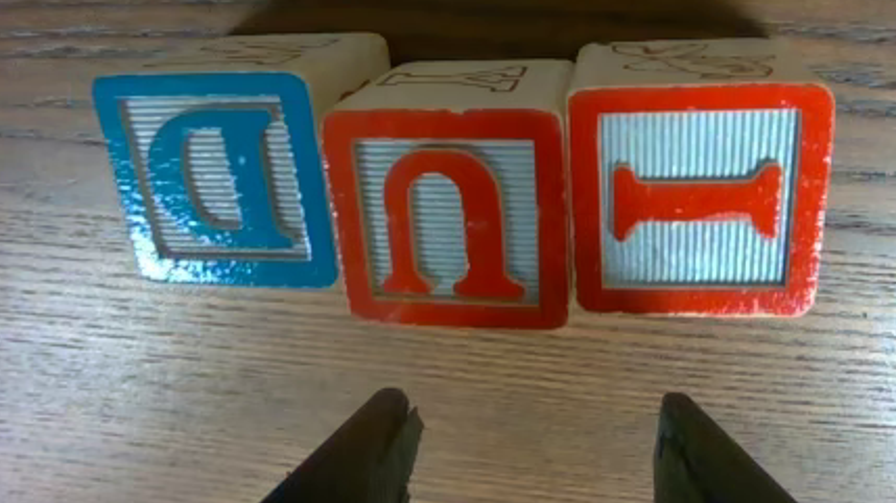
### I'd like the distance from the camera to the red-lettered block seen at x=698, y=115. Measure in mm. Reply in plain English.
Roughly 77 millimeters from the viewpoint.

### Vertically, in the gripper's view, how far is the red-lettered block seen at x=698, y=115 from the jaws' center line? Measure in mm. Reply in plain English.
Estimate: 46 millimeters up.

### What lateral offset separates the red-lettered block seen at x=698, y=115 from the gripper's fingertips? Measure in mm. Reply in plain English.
It's 19 millimeters to the right.

